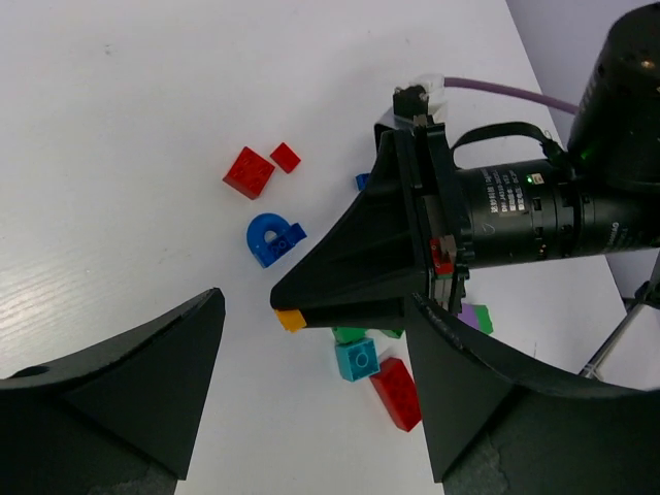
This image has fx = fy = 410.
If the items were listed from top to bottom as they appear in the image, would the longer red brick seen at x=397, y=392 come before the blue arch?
no

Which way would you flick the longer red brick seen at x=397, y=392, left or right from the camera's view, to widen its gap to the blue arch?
right

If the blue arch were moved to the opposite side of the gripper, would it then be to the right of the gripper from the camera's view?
yes

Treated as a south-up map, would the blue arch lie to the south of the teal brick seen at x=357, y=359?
yes

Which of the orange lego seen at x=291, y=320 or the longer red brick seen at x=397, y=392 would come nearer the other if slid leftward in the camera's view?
the longer red brick

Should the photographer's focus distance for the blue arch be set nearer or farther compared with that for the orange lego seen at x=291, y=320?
farther

